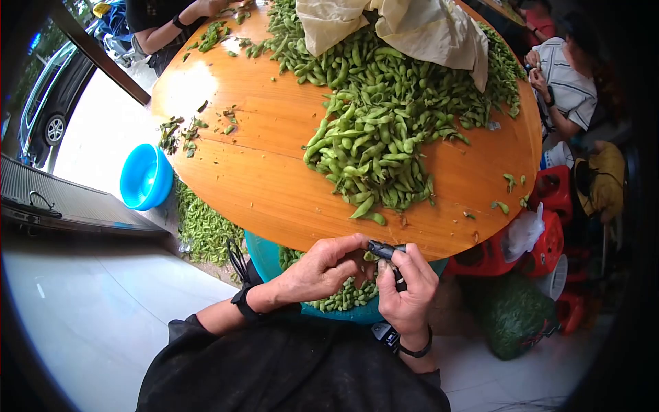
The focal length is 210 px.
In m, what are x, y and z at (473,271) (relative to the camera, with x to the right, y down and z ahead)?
(0.785, 0.391, 0.797)

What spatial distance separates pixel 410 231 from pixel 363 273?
10.8 centimetres

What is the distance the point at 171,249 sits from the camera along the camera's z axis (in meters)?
1.015

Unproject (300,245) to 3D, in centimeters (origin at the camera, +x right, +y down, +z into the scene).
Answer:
(-2.7, 7.5, 30.6)

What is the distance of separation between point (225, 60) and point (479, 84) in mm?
556

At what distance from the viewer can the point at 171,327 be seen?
216 millimetres

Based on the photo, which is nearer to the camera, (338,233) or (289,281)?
(289,281)

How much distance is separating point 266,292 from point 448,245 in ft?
0.974

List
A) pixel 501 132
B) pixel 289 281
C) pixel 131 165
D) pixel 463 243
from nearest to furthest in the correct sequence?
pixel 289 281, pixel 463 243, pixel 501 132, pixel 131 165

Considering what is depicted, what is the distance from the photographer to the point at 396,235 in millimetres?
308

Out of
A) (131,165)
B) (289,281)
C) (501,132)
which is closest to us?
(289,281)

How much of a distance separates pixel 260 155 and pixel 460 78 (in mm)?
408

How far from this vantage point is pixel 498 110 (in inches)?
13.81

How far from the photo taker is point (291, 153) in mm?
332

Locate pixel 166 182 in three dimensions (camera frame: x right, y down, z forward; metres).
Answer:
(-0.861, -0.069, 0.968)

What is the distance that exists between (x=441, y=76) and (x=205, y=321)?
601 mm

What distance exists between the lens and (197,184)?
0.329 m

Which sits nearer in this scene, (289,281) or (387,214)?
(289,281)

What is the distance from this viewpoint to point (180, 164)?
335mm

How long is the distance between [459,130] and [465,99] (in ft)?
0.228

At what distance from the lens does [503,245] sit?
22.28 inches

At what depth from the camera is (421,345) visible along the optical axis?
218mm

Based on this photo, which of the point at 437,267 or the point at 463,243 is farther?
the point at 437,267
